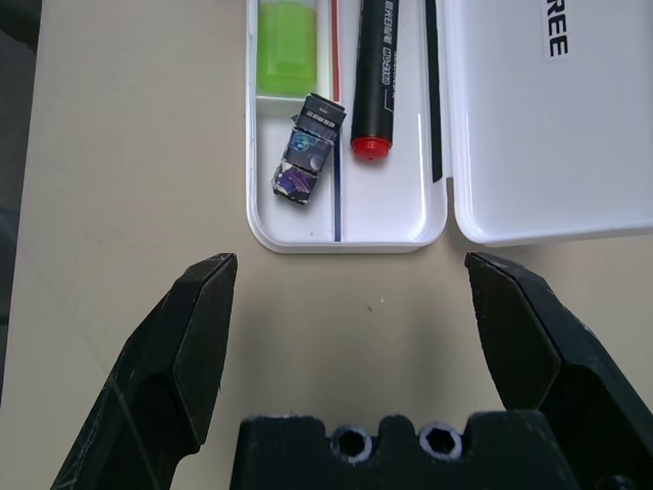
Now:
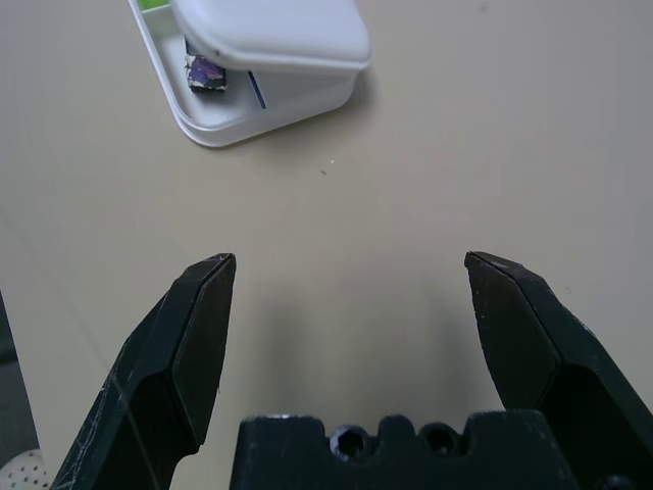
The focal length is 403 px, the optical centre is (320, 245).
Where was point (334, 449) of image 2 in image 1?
on the gripper
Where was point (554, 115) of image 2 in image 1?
[608, 319]
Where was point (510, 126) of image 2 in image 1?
hidden
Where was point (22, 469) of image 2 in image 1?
out of view
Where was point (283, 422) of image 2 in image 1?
on the gripper
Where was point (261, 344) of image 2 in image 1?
hidden
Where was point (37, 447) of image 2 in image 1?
out of view
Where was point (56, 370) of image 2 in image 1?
[31, 424]
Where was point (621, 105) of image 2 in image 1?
out of view
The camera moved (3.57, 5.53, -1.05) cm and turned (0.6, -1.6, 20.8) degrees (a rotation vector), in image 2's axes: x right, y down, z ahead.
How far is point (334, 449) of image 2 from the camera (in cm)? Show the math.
Same point in image 1: it moves with the camera, so can't triangulate
Estimated depth ≈ 5.9 cm
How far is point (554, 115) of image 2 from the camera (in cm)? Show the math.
Same point in image 1: (608, 319)
Lens distortion: small
Without the rotation = (608, 319) rotated by (-0.6, 1.6, -20.8) degrees = (634, 213)
Parallax in y = 213 − 115 = 98 px
Pixels from centre = 213 − 245 = -32 px
Depth = (focal length × move down − pixels from centre × move ahead) / parallax = (403 × 5.53 − (-32) × (-1.05)) / 98 = (2228.59 − 33.6) / 98 = 2194.99 / 98 = 22.4 cm
